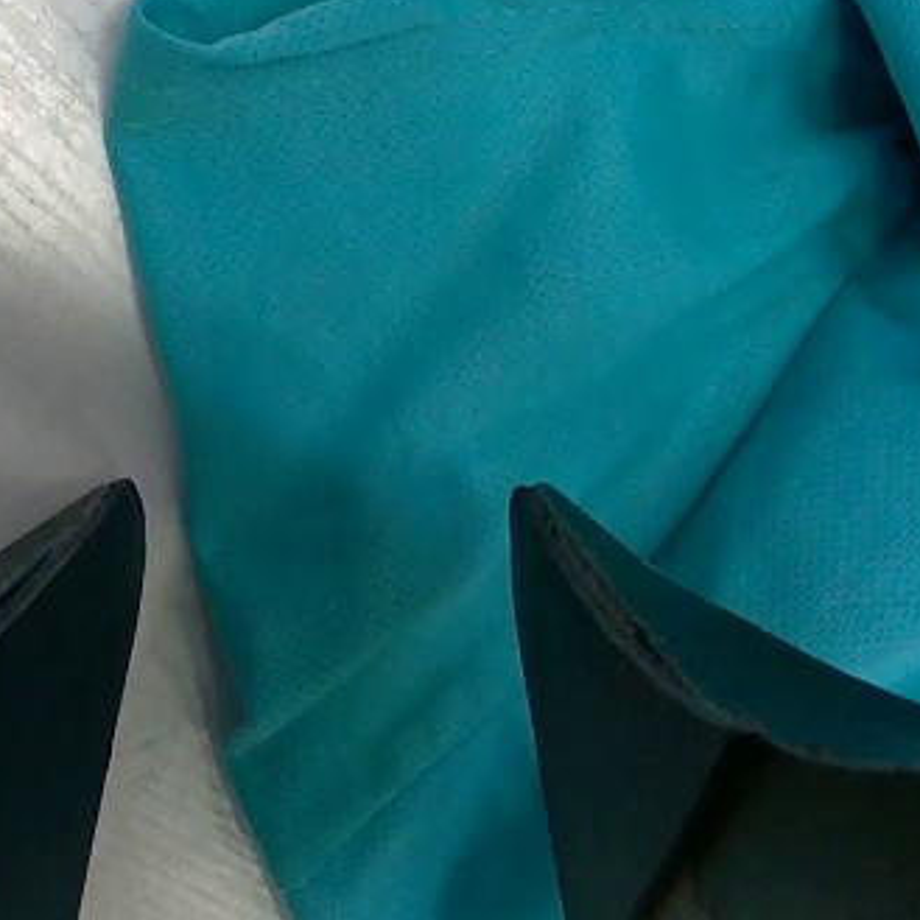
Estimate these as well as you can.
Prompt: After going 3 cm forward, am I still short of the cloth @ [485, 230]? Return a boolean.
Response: true

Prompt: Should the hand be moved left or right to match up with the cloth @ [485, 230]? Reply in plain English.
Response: To grasp the cloth @ [485, 230], the jaws have to slide right.

